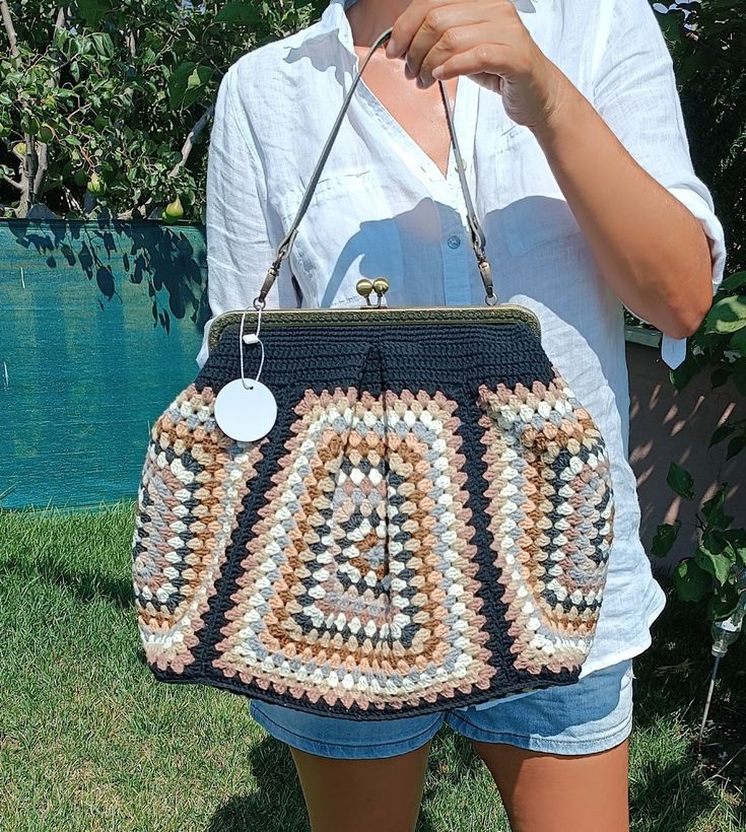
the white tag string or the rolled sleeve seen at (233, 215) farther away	The rolled sleeve
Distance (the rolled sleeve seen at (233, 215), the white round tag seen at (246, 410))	0.31 m
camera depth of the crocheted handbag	1.19 m
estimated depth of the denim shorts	1.36 m
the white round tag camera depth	1.20 m
